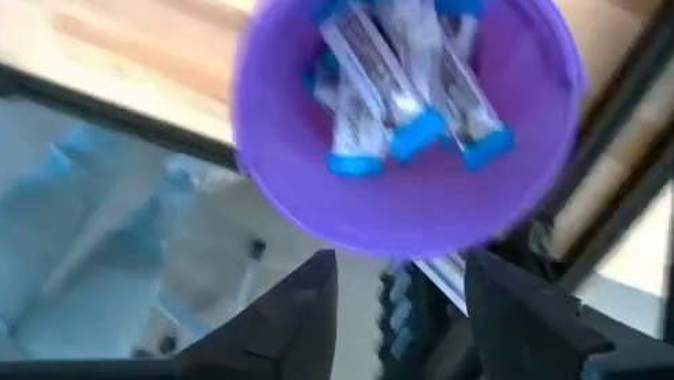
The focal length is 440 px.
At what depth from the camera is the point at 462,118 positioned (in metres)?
0.245

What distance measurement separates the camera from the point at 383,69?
24.5 cm

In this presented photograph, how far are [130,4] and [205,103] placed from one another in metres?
0.075

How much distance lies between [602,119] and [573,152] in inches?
1.13

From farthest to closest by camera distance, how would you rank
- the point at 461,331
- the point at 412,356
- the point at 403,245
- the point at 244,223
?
the point at 244,223
the point at 412,356
the point at 461,331
the point at 403,245

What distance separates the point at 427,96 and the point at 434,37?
0.031 meters

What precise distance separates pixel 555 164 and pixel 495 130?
0.051m

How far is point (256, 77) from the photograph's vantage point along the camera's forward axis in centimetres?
20.0

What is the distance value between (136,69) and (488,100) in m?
0.237

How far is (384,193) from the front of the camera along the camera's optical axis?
259 mm

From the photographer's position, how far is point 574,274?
1.136ft

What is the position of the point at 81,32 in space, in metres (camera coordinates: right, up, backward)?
(-0.170, 0.105, -0.305)

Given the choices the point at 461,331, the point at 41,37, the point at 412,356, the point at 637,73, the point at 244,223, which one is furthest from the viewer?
the point at 244,223

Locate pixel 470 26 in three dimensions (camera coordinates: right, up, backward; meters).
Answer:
(0.073, 0.089, -0.238)

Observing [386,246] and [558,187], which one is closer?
[386,246]

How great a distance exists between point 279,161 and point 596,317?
0.179 m

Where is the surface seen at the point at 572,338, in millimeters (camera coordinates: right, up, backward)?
(34, -21, -61)

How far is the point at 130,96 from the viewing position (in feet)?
1.068

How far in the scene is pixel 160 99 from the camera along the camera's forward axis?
324 mm

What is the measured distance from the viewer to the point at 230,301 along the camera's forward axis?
1637mm

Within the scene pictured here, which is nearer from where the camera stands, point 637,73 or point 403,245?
point 403,245

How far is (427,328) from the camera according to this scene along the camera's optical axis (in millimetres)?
441

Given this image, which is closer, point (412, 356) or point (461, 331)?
point (461, 331)
